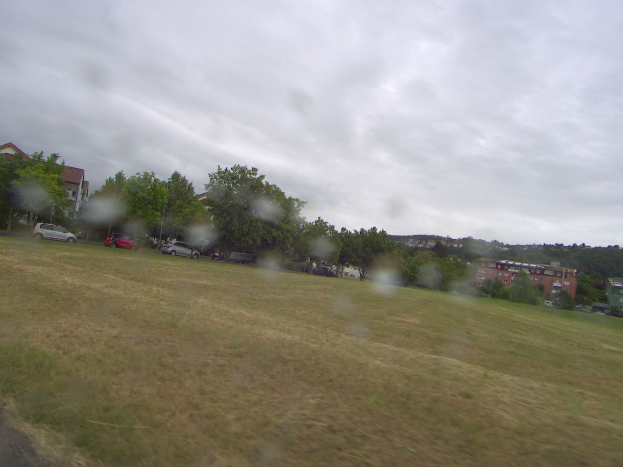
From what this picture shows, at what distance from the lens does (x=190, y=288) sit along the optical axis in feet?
36.3

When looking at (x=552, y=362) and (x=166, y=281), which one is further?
(x=166, y=281)

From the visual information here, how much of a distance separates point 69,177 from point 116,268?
48683mm

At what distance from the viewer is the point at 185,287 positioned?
11.3 m

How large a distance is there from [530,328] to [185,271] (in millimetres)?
15340

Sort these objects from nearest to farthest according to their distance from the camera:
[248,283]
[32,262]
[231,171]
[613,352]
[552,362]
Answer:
[552,362], [32,262], [613,352], [248,283], [231,171]

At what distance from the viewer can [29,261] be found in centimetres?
1165

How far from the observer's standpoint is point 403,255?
77897mm

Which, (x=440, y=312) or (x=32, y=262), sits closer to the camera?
(x=32, y=262)

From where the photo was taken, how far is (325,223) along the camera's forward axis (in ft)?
168

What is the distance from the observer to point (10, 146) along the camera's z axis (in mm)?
46829

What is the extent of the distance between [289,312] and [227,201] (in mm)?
31346

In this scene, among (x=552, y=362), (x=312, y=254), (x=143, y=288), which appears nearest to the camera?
(x=552, y=362)

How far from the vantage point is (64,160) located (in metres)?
44.2

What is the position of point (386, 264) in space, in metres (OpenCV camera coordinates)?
(11.64, 4.62, 60.52)

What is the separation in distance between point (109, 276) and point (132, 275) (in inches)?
43.4

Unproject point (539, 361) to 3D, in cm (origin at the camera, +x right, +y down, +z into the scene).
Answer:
(461, 251, 803)

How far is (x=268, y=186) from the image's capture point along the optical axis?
1753 inches

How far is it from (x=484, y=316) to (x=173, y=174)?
151 ft

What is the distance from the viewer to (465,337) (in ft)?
33.2

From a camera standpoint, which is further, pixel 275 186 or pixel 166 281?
pixel 275 186

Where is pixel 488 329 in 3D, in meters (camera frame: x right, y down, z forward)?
(5.99, 3.15, 13.37)

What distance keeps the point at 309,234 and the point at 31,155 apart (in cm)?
3397
